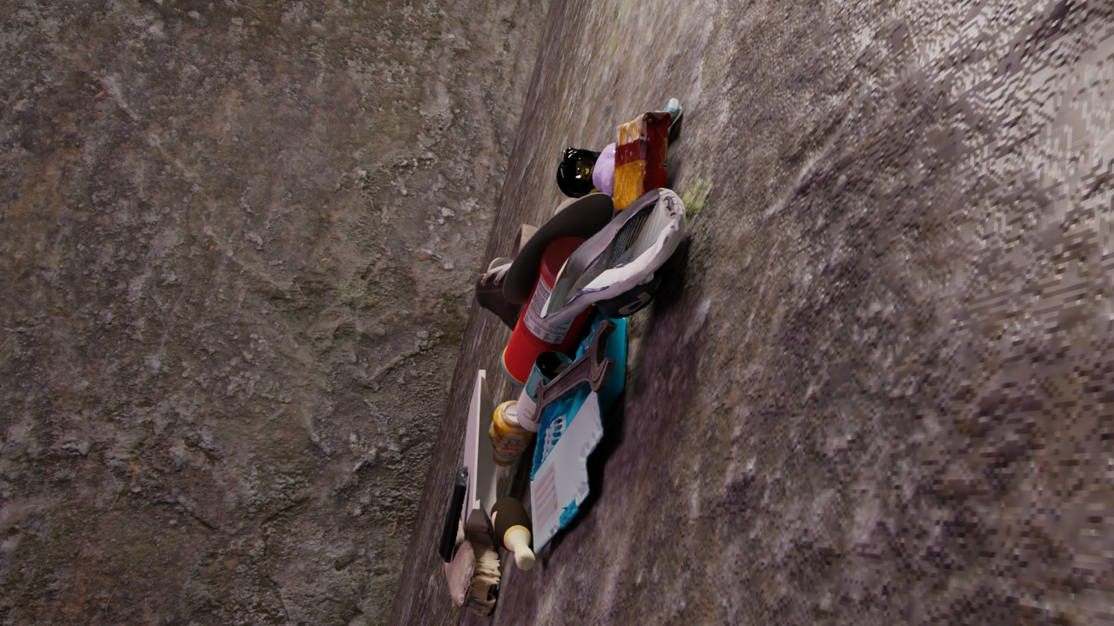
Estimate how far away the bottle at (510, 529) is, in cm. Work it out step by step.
Edges: (506, 496), (521, 569)
Physical size parallel to the image plane: about 8.8 cm
Size in pixels = sqrt((521 - 506)^2 + (569 - 496)^2) = 75 px
Focal length: about 800 px
Depth = focal length * physical size / size in pixels = 800 * 8.8 / 75 = 93.9 cm
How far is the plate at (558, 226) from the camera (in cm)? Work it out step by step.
Edges: (503, 296), (607, 195)
Physical size parallel to the image plane: about 17.7 cm
Size in pixels = sqrt((607 - 503)^2 + (296 - 195)^2) = 145 px
Depth = focal length * physical size / size in pixels = 800 * 17.7 / 145 = 97.7 cm
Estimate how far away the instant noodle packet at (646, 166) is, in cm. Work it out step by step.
Edges: (669, 113), (616, 209)
Physical size parallel to the image plane: about 11.7 cm
Size in pixels = sqrt((669 - 616)^2 + (209 - 113)^2) = 110 px
Depth = focal length * physical size / size in pixels = 800 * 11.7 / 110 = 85.1 cm
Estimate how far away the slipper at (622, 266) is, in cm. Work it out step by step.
Edges: (545, 323), (684, 206)
Physical size parallel to the image plane: about 17.0 cm
Size in pixels = sqrt((684 - 545)^2 + (323 - 206)^2) = 182 px
Depth = focal length * physical size / size in pixels = 800 * 17.0 / 182 = 74.7 cm
